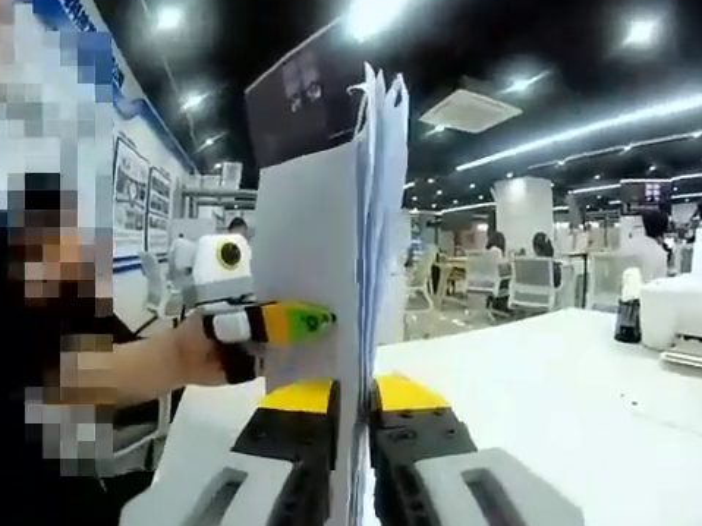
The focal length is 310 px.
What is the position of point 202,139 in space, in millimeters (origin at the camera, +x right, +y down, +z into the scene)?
(-2428, -1968, 4321)

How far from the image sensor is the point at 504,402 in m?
0.384

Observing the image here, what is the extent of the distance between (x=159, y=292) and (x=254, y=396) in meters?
2.496

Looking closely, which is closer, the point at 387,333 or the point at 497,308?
the point at 387,333

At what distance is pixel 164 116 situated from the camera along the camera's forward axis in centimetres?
301.6

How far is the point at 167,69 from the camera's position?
2.348 m

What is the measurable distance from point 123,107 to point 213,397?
9.116ft

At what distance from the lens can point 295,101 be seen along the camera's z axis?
82.7 centimetres

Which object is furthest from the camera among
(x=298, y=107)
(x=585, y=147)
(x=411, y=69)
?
(x=585, y=147)

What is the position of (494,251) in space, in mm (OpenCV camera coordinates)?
(1686, -117, 3349)

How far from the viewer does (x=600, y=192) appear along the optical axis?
4439 mm

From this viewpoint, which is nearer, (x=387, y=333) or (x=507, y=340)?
(x=507, y=340)

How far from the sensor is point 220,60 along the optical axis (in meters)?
2.438

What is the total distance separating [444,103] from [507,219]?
3302 mm

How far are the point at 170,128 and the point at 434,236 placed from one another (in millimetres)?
4413

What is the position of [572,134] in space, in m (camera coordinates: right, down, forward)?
(3.069, -1.716, 3.166)

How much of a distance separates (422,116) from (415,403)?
3658 millimetres

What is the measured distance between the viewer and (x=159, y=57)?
2.114 metres

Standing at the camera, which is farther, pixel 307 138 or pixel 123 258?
pixel 123 258

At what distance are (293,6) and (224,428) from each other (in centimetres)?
269.0

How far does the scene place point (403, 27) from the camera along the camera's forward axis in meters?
2.030

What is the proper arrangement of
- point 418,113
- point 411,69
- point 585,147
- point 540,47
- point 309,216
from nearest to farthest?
point 309,216, point 540,47, point 411,69, point 418,113, point 585,147

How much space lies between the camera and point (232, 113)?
360.0 centimetres
